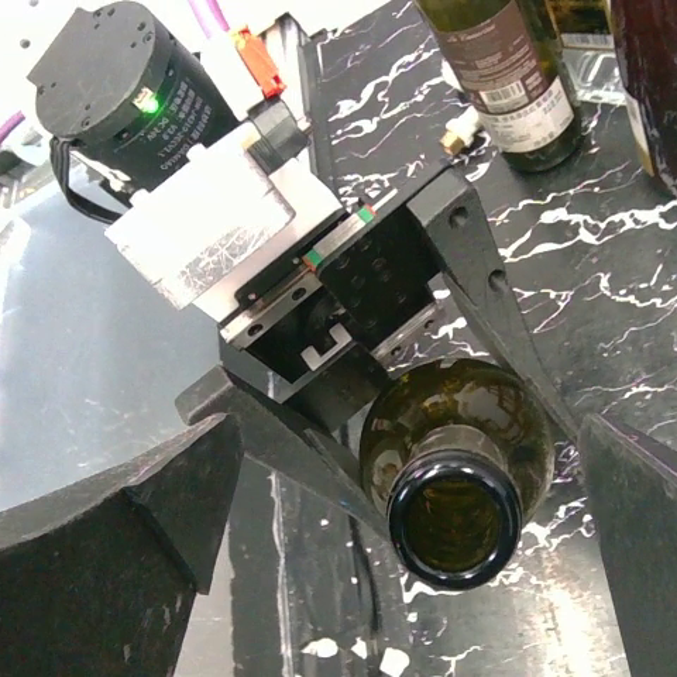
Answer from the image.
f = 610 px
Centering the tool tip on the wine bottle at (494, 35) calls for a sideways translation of 2.1 in right.
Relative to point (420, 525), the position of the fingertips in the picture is higher.
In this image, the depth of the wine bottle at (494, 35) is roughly 14.8 in.
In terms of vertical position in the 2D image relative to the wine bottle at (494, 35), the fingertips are further down.
